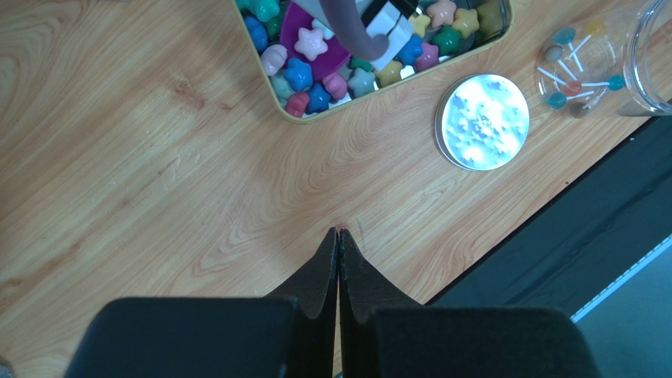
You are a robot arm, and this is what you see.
A gripper closing on the silver tin needs an opening of about 8.7 centimetres.
